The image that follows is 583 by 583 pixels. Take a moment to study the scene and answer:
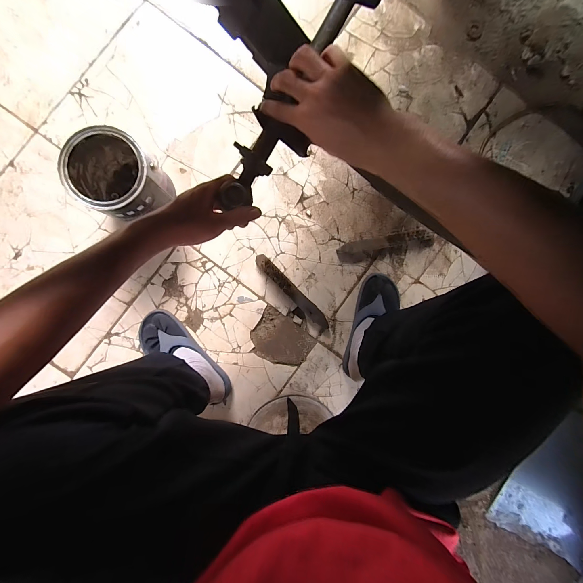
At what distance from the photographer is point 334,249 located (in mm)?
672

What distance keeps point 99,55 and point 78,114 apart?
142 millimetres

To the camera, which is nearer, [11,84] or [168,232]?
[168,232]

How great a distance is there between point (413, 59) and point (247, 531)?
3.161 feet

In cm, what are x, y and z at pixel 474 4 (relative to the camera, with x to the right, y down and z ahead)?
(44.9, -70.4, 66.8)

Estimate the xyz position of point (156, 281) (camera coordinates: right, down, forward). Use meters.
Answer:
(-0.318, -0.024, 0.643)

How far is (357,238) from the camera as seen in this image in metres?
0.676

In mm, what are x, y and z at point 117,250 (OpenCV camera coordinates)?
(-171, -40, 267)

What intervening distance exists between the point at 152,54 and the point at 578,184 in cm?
106.0

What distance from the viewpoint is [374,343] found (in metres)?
0.486

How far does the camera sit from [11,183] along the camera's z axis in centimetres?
61.1

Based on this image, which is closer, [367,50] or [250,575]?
[250,575]

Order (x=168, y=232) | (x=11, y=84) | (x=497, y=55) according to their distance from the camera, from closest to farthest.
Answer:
(x=168, y=232) < (x=11, y=84) < (x=497, y=55)

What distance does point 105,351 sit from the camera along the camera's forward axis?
24.38 inches

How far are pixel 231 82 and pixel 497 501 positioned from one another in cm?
117.8

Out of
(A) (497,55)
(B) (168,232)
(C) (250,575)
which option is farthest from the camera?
(A) (497,55)

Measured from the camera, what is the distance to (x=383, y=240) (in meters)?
0.657

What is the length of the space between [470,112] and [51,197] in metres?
1.027

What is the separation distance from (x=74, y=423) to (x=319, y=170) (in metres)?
0.651

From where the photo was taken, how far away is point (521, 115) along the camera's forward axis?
670 mm

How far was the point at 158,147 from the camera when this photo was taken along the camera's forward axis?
0.635 meters

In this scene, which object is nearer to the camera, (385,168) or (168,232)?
(385,168)

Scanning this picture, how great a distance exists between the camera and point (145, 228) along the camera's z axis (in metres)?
0.289
